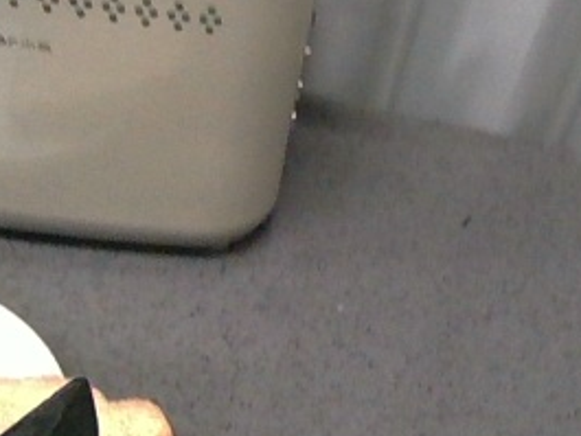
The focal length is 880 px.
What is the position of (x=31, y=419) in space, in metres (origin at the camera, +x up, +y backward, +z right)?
(-0.021, -0.092, -0.026)

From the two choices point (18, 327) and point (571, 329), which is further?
point (571, 329)

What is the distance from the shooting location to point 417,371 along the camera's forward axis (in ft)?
1.44

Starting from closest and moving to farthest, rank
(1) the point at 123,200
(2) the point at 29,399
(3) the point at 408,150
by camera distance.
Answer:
(2) the point at 29,399, (1) the point at 123,200, (3) the point at 408,150

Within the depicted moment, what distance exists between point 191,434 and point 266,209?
0.13 m

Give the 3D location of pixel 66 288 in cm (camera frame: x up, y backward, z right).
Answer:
(-3.5, -45.0, -11.1)

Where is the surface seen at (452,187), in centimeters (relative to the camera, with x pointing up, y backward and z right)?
(2.0, -56.7, 10.7)

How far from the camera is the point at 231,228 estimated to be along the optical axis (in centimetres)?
46.4

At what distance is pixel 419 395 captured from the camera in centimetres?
42.8

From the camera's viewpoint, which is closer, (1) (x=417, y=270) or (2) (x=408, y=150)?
(1) (x=417, y=270)

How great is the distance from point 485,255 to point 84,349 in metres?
0.24

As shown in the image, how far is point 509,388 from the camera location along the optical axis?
1.443 feet

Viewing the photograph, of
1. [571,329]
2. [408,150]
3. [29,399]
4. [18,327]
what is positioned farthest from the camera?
[408,150]

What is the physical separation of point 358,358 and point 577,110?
31.9cm

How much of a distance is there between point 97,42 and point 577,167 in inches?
14.62

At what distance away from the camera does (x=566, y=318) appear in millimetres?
486

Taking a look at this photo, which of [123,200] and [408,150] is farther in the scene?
[408,150]

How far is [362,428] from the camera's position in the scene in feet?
1.34

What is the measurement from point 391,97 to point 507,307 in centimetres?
24.4

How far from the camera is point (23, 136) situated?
417 millimetres

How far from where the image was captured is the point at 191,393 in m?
0.41

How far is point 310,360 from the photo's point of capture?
1.429 feet

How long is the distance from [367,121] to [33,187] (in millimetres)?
255
